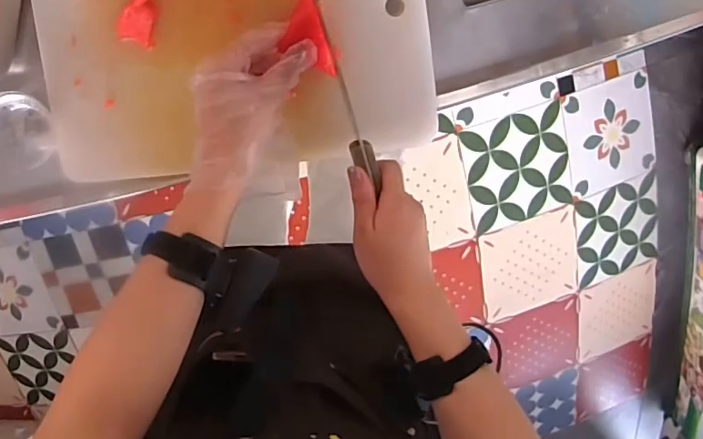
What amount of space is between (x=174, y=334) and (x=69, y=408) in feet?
0.324

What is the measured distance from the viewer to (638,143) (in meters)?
1.537

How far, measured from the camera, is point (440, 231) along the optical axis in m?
1.558

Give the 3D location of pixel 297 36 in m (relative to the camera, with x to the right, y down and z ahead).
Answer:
(-0.045, -0.158, 0.468)

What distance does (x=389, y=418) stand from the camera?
1.581 feet

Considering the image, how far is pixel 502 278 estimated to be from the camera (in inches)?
64.59

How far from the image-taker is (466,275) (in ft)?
5.354

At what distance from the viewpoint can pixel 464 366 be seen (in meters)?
0.450

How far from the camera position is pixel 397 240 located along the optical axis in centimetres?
47.1

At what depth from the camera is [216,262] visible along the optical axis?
415mm

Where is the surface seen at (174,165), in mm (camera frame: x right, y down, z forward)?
(-179, -54, 549)

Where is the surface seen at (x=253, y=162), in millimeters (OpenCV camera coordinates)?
(-77, -45, 437)

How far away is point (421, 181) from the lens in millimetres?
1472
